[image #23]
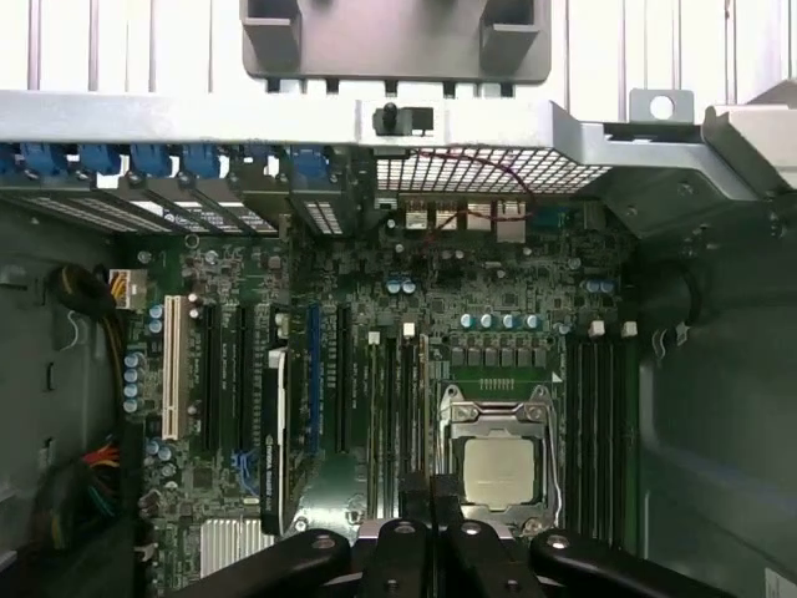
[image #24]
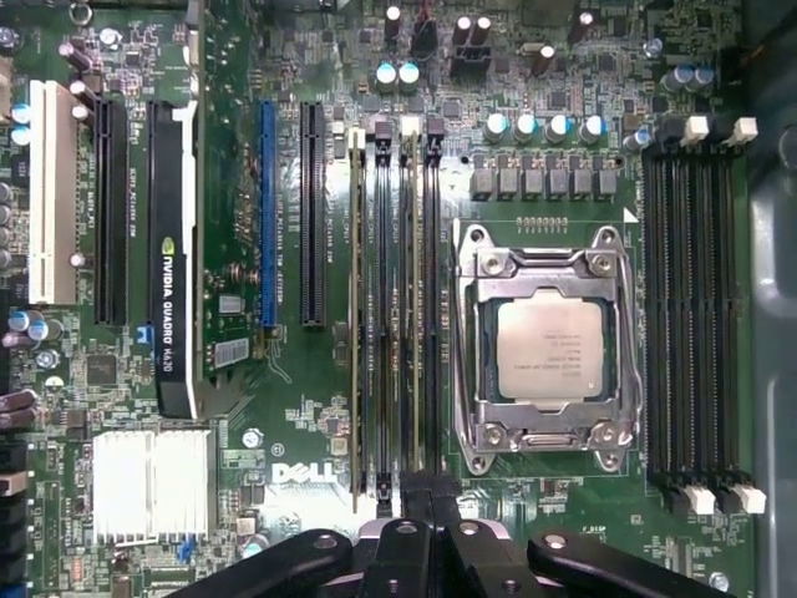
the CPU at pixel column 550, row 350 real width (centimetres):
4.4
